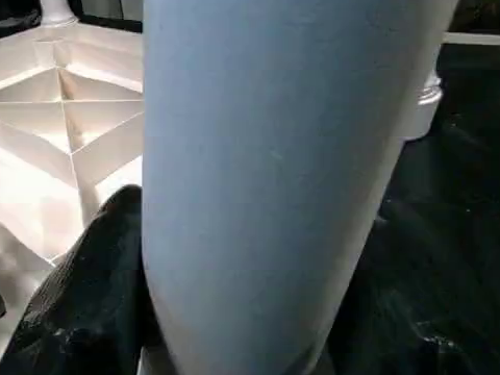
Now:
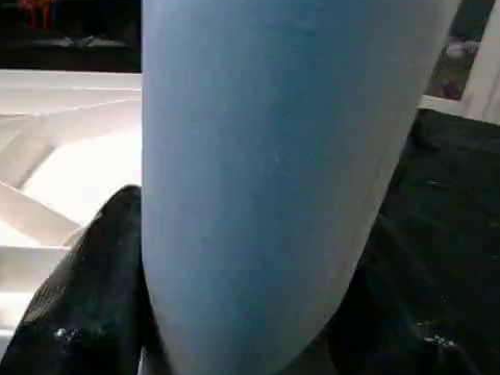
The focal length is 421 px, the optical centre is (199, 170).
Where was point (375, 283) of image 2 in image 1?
on the gripper
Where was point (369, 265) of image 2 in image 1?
on the gripper
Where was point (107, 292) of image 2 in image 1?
on the gripper
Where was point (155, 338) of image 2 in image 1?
on the gripper
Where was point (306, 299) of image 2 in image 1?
on the gripper
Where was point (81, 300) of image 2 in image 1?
on the gripper
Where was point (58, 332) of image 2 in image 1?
on the gripper
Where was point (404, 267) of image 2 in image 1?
on the gripper
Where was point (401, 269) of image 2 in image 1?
on the gripper
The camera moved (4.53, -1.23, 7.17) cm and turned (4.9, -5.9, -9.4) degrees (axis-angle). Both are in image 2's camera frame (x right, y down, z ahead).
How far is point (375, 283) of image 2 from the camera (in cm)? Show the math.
Match in image 1: it moves with the camera, so can't triangulate
Depth ~ 7.3 cm
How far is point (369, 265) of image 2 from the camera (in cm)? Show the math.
Match in image 1: it moves with the camera, so can't triangulate
Depth ~ 7.5 cm
